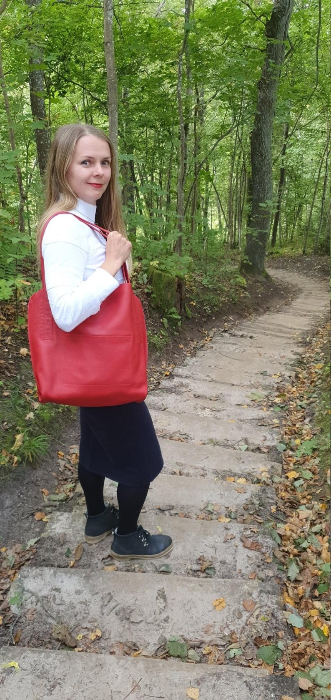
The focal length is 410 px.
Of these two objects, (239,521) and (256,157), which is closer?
(239,521)

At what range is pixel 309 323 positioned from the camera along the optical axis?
8.33 meters

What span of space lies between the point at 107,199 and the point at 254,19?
823 cm

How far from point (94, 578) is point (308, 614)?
1.11 m

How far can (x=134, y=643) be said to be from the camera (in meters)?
1.93

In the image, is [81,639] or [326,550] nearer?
[81,639]

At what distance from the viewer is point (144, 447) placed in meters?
2.05

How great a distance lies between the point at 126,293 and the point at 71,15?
756 cm

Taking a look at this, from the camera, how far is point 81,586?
2.17m

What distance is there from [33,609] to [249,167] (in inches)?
681

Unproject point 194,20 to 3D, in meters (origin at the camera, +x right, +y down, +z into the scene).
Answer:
(0.42, -4.73, 5.94)

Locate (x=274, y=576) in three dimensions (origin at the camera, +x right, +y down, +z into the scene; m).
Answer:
(0.61, 1.27, 2.32)

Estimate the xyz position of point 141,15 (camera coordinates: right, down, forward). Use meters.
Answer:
(-0.49, -6.71, 8.30)

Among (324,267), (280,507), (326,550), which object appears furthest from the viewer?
(324,267)

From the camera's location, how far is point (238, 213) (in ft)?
48.3

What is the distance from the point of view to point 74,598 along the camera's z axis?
212 centimetres

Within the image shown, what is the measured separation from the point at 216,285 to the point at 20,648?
756cm

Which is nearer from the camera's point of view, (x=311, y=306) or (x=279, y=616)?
(x=279, y=616)

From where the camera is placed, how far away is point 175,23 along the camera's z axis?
7.72 m

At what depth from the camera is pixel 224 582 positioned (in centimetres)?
218

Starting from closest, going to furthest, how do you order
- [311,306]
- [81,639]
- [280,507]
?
[81,639], [280,507], [311,306]

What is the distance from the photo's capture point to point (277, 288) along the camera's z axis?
38.1 ft

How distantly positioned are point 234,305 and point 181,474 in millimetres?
5889
